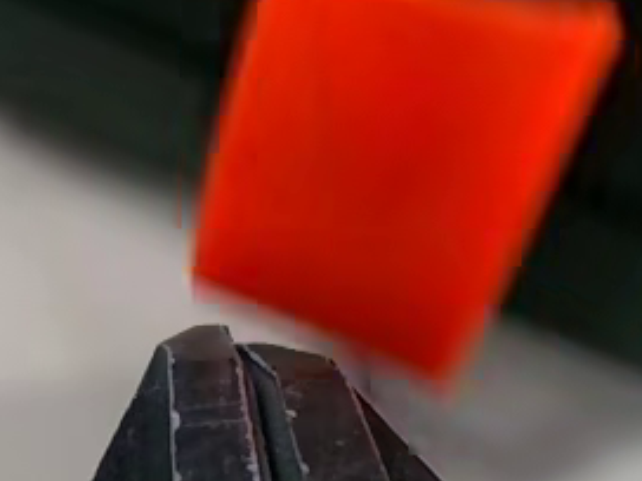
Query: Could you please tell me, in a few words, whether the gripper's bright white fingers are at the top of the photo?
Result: No, they're dark and at the bottom.
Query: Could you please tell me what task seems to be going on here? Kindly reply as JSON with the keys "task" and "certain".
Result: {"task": "possibly approaching or handling an object near the gripper", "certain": false}
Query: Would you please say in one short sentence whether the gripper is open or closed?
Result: The gripper looks closed, or very nearly so, as its dark fingers are side by side.
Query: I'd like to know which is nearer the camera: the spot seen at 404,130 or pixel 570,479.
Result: The spot seen at 404,130
